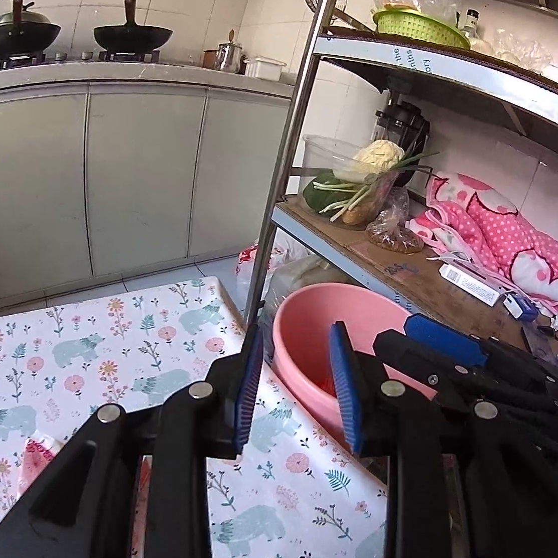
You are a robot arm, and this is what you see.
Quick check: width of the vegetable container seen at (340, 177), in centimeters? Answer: I'd put it at 19.2 cm.
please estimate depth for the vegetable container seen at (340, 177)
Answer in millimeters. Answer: Looks like 594 mm.
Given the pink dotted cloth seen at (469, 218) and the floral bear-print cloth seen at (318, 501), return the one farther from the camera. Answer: Farther: the pink dotted cloth
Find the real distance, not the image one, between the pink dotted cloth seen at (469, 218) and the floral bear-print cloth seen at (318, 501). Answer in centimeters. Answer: Approximately 64.2 cm.
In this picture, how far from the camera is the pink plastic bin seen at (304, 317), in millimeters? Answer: Estimated at 436 mm.
